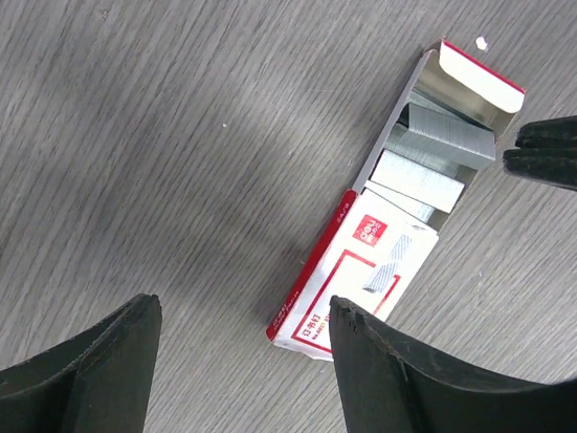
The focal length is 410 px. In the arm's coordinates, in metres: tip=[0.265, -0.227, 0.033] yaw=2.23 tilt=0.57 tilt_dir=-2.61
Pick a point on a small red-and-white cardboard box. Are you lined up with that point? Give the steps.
Small red-and-white cardboard box: pixel (361, 277)
Where the gripper would land: (239, 283)
Error right in the picture ≈ 0.046 m
Error up in the picture ≈ 0.006 m
Picture right, in the arm's axes = (cos(yaw), sin(yaw)) = (cos(2.23), sin(2.23)) = (-0.612, 0.790)
Picture up, in the arm's axes = (-sin(yaw), cos(yaw)) = (-0.790, -0.612)
Move = error right × picture right + error up × picture up = 0.046 × (-0.612, 0.790) + 0.006 × (-0.790, -0.612) = (-0.033, 0.033) m
Goal = tip + move = (0.265, -0.227) + (-0.033, 0.033) = (0.232, -0.194) m
Distance to move = √((-0.033)² + 0.033²) = 0.047 m
Lined up (within 0.02 m)? 0.047 ≥ 0.02, so no
